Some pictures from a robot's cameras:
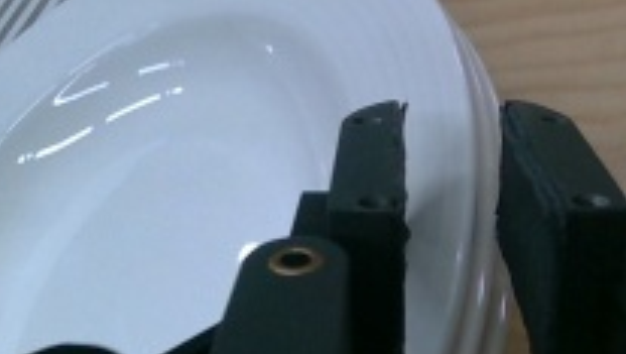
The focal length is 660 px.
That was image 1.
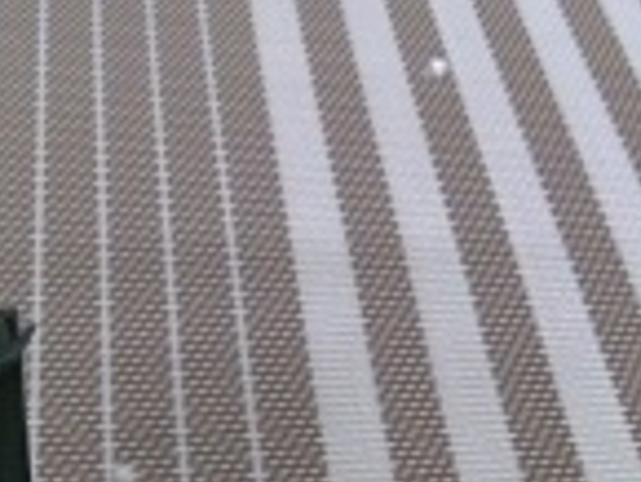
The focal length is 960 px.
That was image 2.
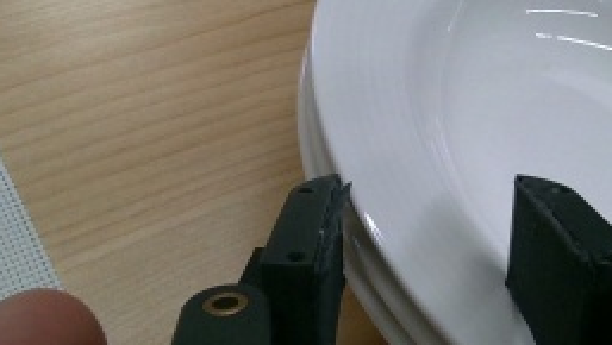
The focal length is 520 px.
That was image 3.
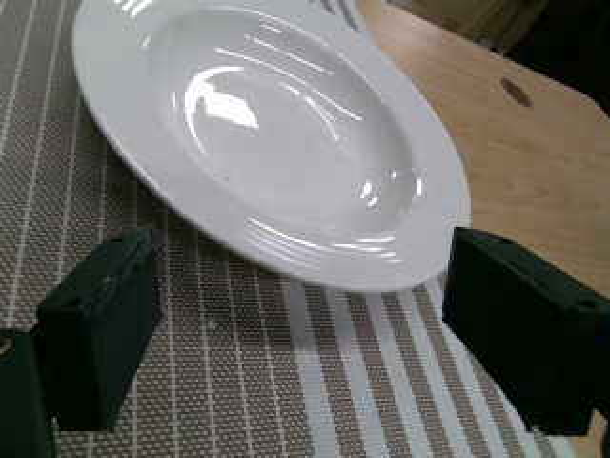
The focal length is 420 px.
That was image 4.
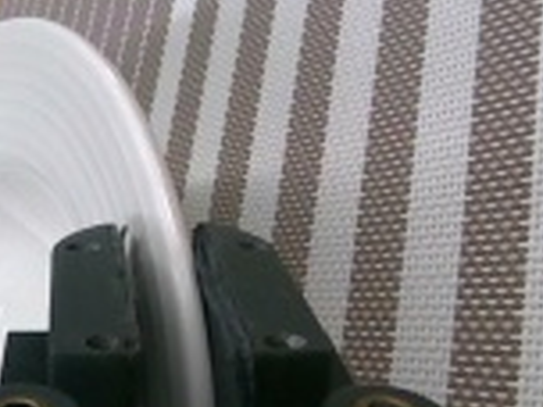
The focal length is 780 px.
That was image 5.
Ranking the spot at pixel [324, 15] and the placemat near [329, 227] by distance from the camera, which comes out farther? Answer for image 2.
The spot at pixel [324, 15]

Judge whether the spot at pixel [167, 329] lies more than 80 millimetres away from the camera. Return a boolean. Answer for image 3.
True

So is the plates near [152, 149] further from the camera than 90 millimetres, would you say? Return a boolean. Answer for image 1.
True

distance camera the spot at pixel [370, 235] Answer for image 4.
186 millimetres

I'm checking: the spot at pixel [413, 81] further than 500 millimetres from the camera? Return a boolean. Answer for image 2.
False

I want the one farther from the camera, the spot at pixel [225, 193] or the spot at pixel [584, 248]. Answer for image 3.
The spot at pixel [225, 193]

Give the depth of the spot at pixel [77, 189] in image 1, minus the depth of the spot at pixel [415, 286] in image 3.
132 millimetres

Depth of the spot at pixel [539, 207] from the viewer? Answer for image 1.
74 millimetres

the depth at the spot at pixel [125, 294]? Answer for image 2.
184 millimetres

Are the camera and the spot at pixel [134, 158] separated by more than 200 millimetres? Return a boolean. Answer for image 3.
False

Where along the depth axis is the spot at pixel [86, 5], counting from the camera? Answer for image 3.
197 millimetres

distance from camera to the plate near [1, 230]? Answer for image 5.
192 millimetres

